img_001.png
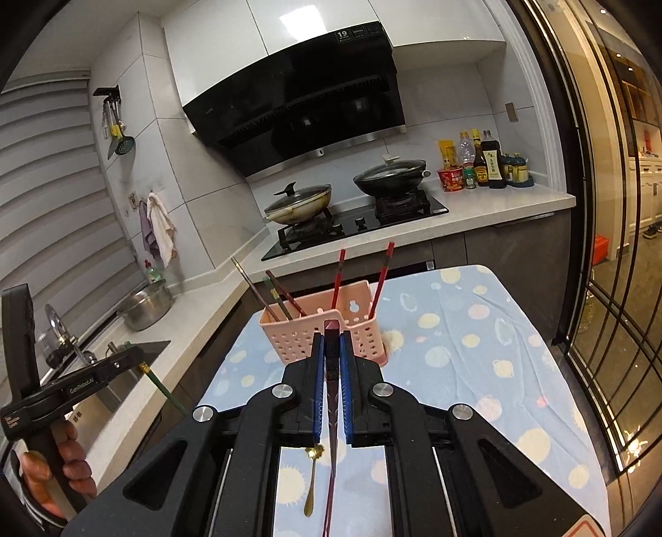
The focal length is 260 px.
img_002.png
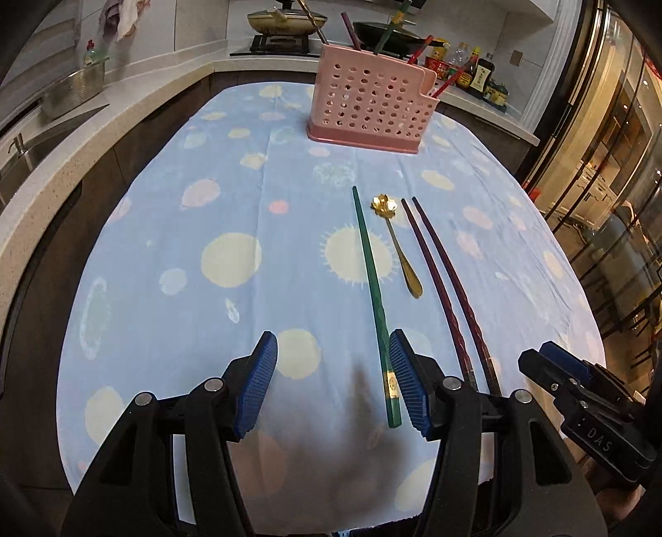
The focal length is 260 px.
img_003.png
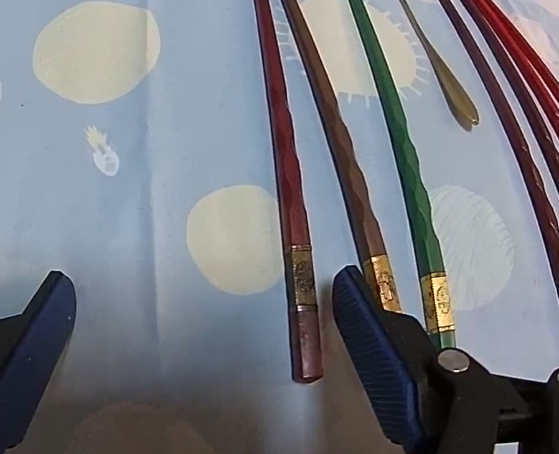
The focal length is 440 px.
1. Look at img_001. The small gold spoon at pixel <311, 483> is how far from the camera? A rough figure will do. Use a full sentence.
The distance between the lens and the small gold spoon at pixel <311, 483> is 26 centimeters.
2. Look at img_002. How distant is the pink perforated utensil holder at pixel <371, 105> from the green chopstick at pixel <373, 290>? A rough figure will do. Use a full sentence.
The pink perforated utensil holder at pixel <371, 105> lies at a distance from the green chopstick at pixel <373, 290> of about 26 centimeters.
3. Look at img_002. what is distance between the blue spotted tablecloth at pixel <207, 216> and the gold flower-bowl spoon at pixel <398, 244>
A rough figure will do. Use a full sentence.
As the crow flies, the blue spotted tablecloth at pixel <207, 216> to the gold flower-bowl spoon at pixel <398, 244> is 18 centimeters.
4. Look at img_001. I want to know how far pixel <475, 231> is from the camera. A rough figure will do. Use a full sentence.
The distance between the lens and pixel <475, 231> is 76 centimeters.
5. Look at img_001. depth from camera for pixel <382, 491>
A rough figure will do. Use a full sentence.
The range from the camera to pixel <382, 491> is 23 centimeters.
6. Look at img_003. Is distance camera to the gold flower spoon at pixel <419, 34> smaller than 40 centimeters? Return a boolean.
True
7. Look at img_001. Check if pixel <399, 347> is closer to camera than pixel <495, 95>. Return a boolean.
True
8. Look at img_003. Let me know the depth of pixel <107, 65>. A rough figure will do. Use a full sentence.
The range from the camera to pixel <107, 65> is 15 centimeters.
